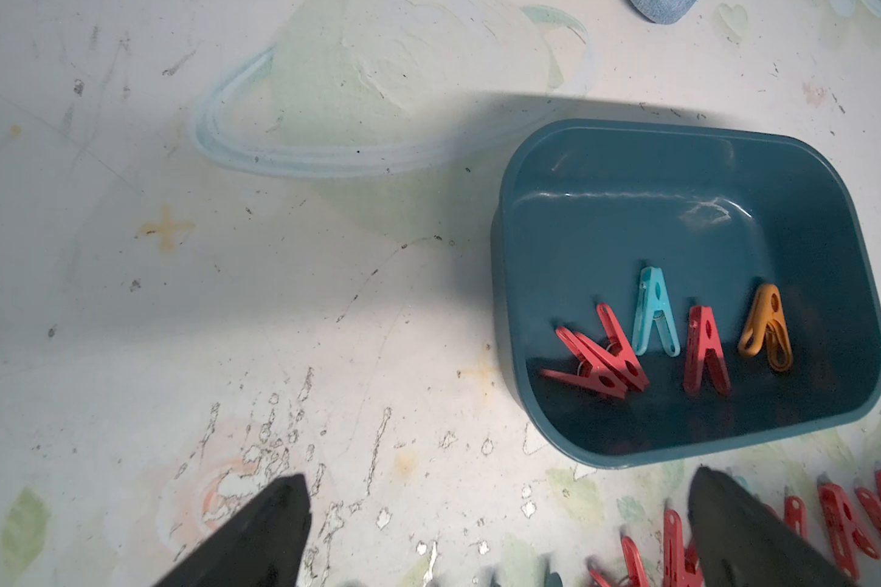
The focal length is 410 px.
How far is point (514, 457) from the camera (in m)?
0.24
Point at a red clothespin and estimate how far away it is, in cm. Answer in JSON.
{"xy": [703, 352], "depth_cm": 27.3}
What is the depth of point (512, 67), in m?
0.29
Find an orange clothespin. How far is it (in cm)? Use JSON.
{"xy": [763, 330], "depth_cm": 28.8}
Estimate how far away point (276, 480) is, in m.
0.21
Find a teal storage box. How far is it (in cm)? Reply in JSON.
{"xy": [719, 205], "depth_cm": 31.7}
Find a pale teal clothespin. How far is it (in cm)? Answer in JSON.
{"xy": [654, 312], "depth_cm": 28.0}
